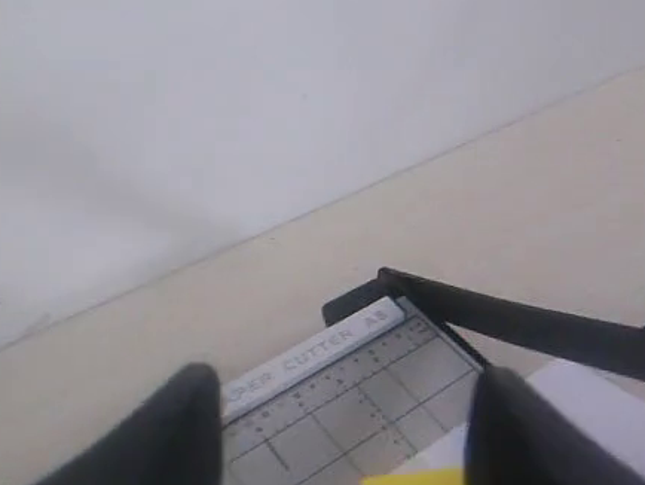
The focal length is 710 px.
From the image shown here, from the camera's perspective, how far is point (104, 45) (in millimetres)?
390

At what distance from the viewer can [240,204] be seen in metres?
0.514

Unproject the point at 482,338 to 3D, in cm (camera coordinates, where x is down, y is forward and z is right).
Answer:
(6.2, 45.9, 10.3)

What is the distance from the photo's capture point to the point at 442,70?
549mm

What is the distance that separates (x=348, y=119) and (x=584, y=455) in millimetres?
452

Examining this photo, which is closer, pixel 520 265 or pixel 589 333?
pixel 589 333

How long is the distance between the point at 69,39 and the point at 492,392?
0.338 meters

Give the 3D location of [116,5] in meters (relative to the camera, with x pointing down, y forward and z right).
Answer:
(-0.123, 0.381, -0.107)

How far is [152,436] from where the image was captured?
0.293 ft

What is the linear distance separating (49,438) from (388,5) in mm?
343

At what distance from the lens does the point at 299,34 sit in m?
0.455

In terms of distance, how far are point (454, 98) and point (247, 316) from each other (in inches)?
9.72

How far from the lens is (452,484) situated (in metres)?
0.282

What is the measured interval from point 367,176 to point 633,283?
0.699ft

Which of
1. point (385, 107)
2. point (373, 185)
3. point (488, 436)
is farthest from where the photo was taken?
point (373, 185)

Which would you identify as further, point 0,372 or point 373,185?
point 373,185

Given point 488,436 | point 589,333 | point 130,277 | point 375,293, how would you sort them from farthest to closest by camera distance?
point 130,277 > point 375,293 > point 589,333 > point 488,436

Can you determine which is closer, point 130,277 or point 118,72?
point 118,72

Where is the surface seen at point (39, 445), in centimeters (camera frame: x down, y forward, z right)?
(11.5, 41.5, -16.1)

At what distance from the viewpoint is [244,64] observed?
0.446 metres

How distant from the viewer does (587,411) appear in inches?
14.65

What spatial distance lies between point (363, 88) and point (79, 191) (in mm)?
207

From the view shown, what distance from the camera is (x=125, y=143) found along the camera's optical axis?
17.01 inches
